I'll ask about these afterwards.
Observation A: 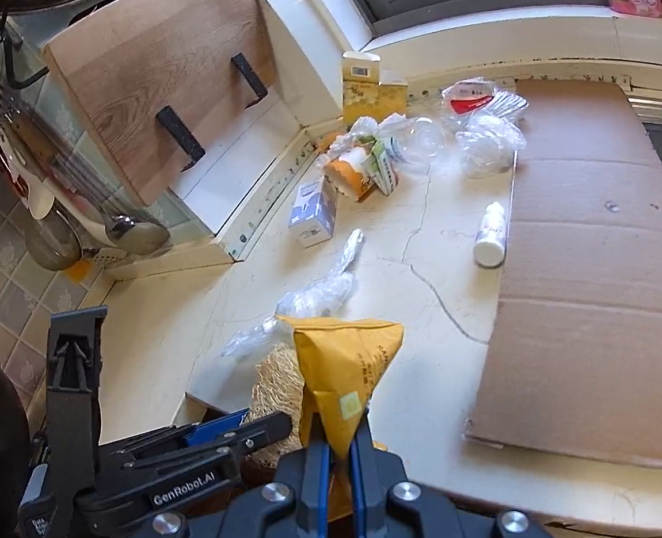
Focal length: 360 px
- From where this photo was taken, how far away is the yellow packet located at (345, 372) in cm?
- 11.1 cm
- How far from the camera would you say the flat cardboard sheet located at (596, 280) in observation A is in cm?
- 19.6 cm
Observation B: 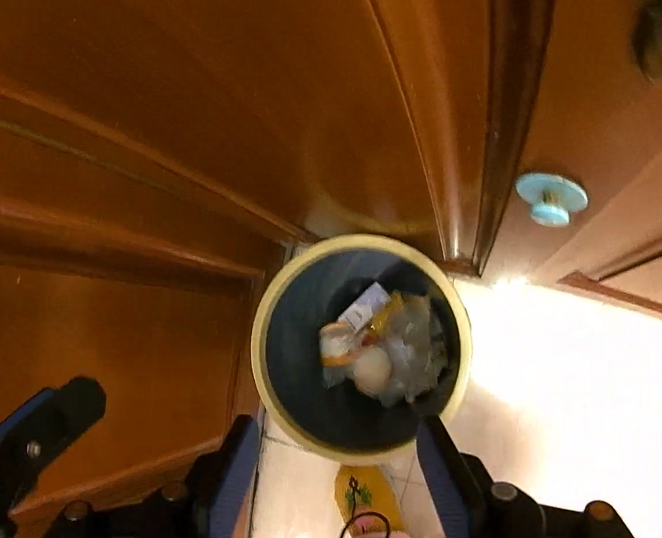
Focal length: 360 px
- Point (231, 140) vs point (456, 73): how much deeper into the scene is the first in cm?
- 10.2 cm
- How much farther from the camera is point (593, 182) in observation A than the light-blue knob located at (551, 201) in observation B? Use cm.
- 11.4 cm
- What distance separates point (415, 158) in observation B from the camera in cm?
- 18.0 cm
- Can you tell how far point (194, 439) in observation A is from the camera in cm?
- 21.0 cm
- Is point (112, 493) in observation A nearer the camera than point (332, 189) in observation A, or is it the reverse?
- point (112, 493) in observation A
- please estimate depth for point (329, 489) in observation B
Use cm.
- 55.7 cm
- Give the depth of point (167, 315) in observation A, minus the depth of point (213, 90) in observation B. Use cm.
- 33.9 cm
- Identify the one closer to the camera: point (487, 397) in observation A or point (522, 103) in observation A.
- point (487, 397) in observation A
